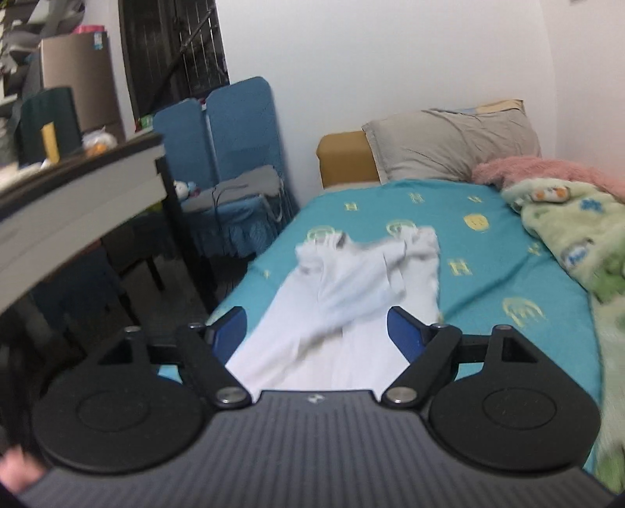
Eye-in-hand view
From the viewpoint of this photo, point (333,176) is 1182 millimeters away.
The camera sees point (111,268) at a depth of 1020 millimeters.
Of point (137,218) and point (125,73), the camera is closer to point (137,218).
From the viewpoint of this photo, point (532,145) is 834 millimeters away.
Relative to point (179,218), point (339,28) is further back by 161 millimeters.
